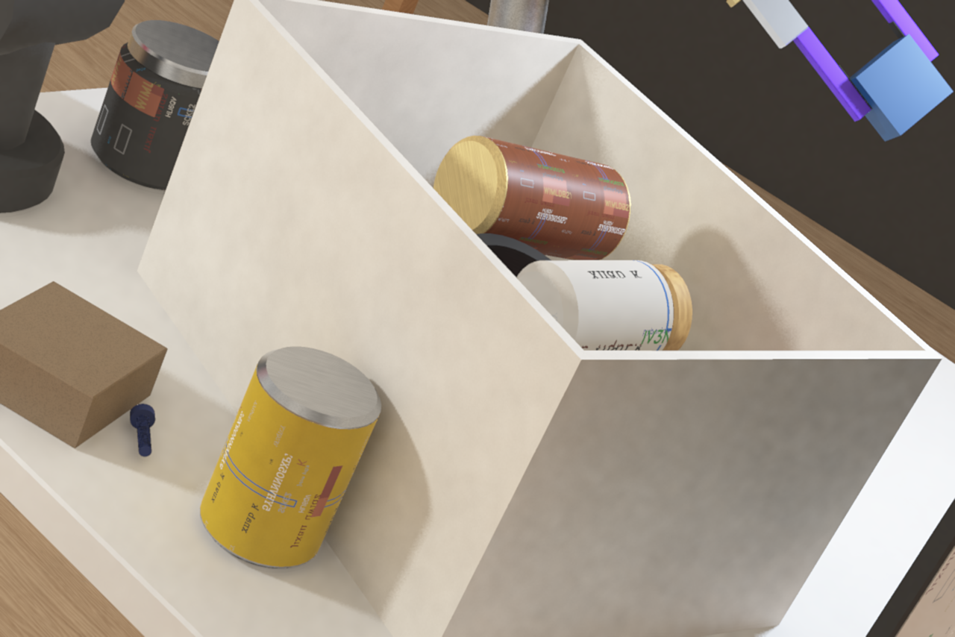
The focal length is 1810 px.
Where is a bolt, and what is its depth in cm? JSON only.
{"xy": [142, 426], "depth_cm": 108.5}
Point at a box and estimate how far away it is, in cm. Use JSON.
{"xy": [72, 364], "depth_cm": 106.2}
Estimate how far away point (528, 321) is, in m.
0.941
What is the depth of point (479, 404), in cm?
97.1
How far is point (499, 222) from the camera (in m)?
1.110
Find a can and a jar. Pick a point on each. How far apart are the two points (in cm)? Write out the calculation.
Can: at (289, 456), depth ≈ 99.4 cm
Jar: at (613, 303), depth ≈ 101.6 cm
Gap in the image plane ≈ 19.9 cm
Depth gap = 101.6 − 99.4 = 2.2 cm
Distance = √(gap in the image plane² + depth gap²) = √(19.9² + 2.2²) = 20.0 cm
